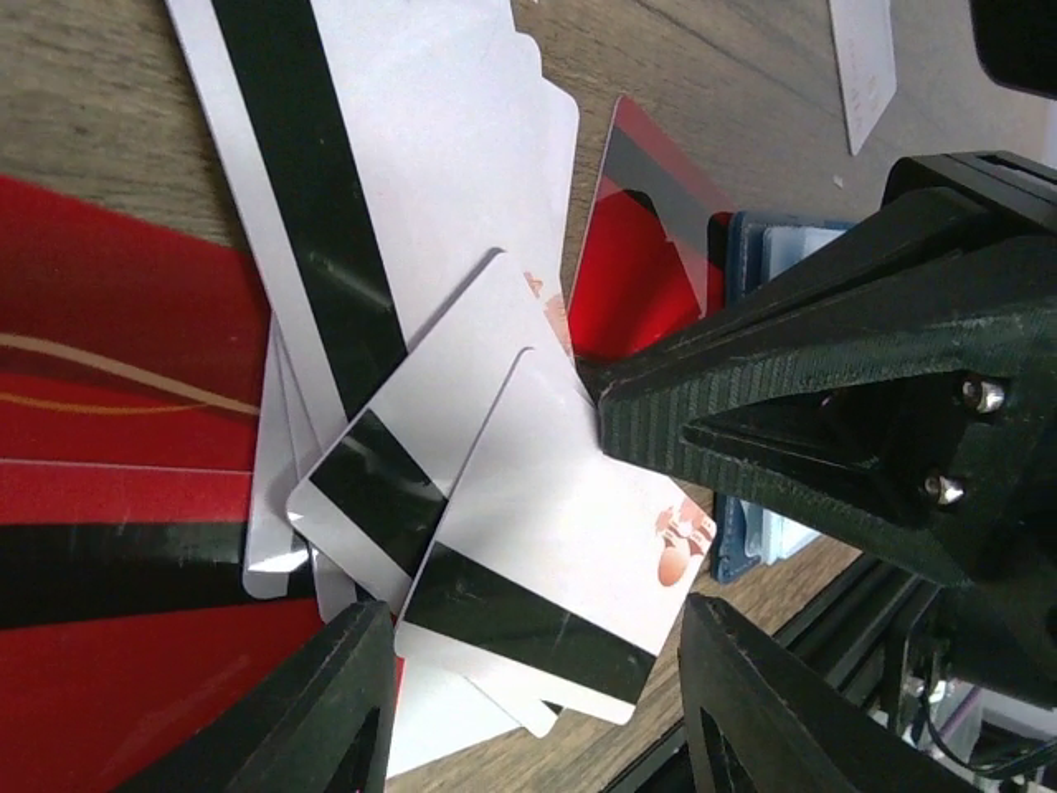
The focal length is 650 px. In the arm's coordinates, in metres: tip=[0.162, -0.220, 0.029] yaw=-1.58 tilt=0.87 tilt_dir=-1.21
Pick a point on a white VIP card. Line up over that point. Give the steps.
White VIP card: pixel (567, 552)
Going straight down, the gripper lands at: (455, 599)
Error right in the picture ≈ 0.027 m
Error up in the picture ≈ 0.000 m
Picture right, in the arm's axes = (cos(yaw), sin(yaw)) = (cos(-1.58), sin(-1.58)) = (-0.009, -1.000)
Picture up, in the arm's axes = (-sin(yaw), cos(yaw)) = (1.000, -0.009)
Move = error right × picture right + error up × picture up = 0.027 × (-0.009, -1.000) + 0.000 × (1.000, -0.009) = (0.000, -0.027) m
Goal = tip + move = (0.162, -0.220) + (0.000, -0.027) = (0.162, -0.247) m
Distance to move = √(0.000² + (-0.027)²) = 0.027 m
Lined up to begin with (within 0.02 m)? 0.027 ≥ 0.02, so no
